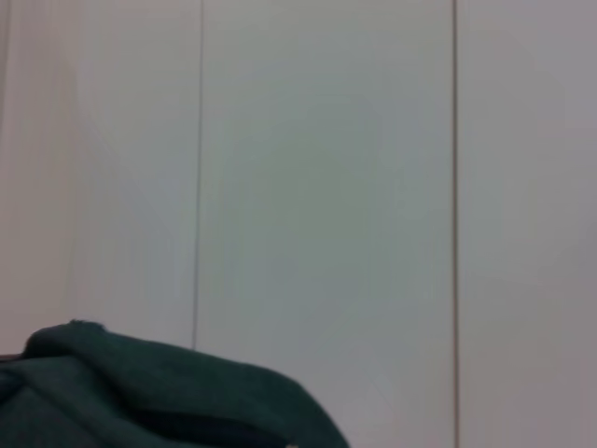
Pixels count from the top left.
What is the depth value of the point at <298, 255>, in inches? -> 24.2 in
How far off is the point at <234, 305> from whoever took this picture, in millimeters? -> 680 mm
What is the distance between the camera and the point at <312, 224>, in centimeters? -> 60.2 cm
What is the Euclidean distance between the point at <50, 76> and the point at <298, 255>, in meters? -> 0.627 m
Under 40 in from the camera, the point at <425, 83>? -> yes
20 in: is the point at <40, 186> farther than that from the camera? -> yes
